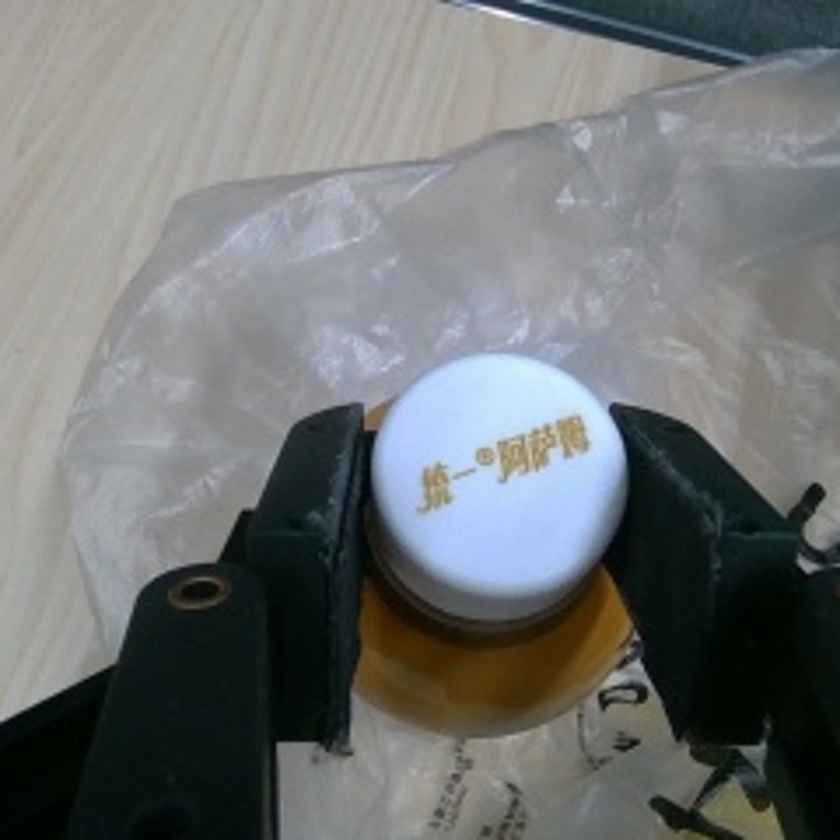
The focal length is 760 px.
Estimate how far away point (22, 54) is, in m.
0.32
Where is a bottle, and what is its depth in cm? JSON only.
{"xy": [495, 624], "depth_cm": 9.3}
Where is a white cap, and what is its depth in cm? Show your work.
Location: (498, 453)
Endpoints: (498, 355), (498, 621)
Apparent span = 621 - 355 = 266 px
Real span ~ 3.2 cm
Depth = focal length * real span / apparent span = 760 * 3.2 / 266 = 9.1 cm
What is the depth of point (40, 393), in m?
0.27
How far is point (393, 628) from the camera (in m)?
0.10
